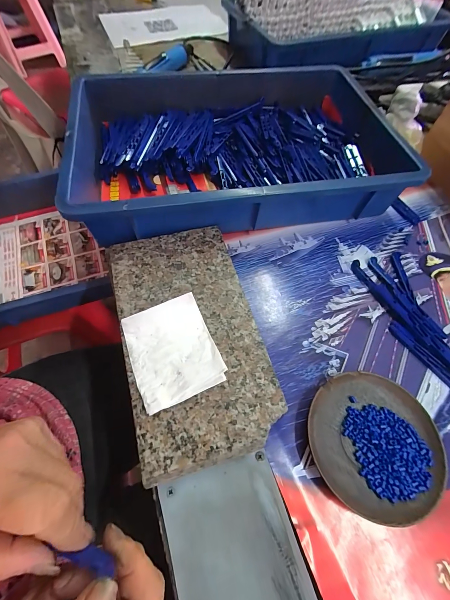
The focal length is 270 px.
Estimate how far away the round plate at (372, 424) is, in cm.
24.1
